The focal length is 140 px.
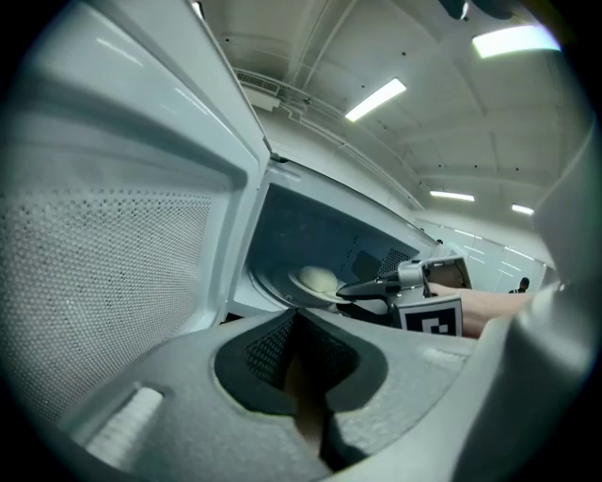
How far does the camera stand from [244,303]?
0.651 feet

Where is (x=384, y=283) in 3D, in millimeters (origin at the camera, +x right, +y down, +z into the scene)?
(119, 62, 177)

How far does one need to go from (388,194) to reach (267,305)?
4720 millimetres

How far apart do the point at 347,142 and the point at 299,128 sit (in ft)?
3.855

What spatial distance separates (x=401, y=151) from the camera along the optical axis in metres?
2.999

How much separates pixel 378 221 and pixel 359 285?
9.9cm

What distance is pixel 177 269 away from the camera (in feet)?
0.258

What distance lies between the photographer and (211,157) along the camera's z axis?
0.062 m

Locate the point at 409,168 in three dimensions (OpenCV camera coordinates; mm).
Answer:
(3086, -2007, 3144)

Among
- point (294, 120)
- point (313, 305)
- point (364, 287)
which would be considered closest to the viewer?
point (364, 287)

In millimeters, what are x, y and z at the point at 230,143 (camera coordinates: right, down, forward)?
(-39, -55, 68)

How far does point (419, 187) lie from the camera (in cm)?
351.8

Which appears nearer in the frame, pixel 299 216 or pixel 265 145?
pixel 265 145

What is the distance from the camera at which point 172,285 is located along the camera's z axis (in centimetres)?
7.7

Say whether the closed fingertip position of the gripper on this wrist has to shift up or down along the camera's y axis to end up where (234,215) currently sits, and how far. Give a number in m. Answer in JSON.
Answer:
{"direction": "up", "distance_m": 0.075}

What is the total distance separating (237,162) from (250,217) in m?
0.086

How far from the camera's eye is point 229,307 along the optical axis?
0.639ft

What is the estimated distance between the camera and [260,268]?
1.019 ft

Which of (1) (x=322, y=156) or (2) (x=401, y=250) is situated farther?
(1) (x=322, y=156)

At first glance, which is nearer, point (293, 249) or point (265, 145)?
point (265, 145)

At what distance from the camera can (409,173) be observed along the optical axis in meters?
3.270

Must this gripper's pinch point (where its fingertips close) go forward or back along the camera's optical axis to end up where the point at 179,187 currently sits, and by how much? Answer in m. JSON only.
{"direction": "back", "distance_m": 0.051}

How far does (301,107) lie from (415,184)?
12.597 ft

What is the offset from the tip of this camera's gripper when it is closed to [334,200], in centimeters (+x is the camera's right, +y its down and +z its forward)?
(3.6, -10.3, 6.4)

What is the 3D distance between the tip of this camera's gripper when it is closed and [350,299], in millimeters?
127

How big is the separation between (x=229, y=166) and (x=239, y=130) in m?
0.023

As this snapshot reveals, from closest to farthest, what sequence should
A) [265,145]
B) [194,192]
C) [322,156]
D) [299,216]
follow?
1. [194,192]
2. [265,145]
3. [299,216]
4. [322,156]
